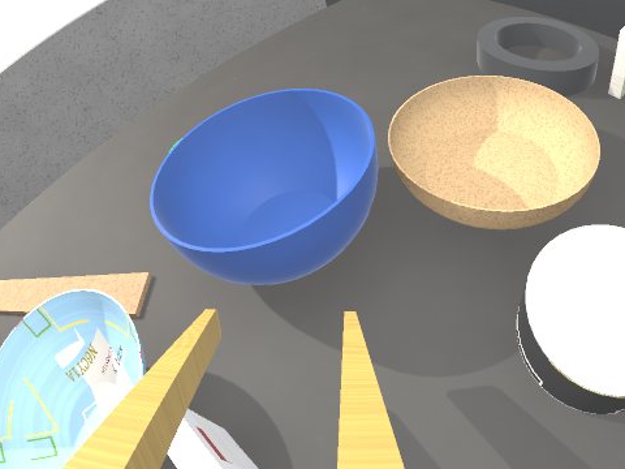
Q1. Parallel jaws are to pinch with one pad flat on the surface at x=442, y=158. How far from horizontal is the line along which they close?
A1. 90°

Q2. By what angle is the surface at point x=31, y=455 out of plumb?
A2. 45°

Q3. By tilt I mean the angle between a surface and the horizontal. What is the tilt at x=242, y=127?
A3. 83°

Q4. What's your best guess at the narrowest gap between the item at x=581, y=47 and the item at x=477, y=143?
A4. 4.5 centimeters

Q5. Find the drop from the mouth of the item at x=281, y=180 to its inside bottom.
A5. 5.9 centimeters

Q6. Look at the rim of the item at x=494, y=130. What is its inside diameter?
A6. 12.0 centimeters

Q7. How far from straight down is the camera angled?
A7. 42°

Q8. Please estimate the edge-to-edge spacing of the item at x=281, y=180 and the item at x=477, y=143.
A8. 0.9 centimeters

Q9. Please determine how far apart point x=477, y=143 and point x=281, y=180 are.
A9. 13.1 centimeters

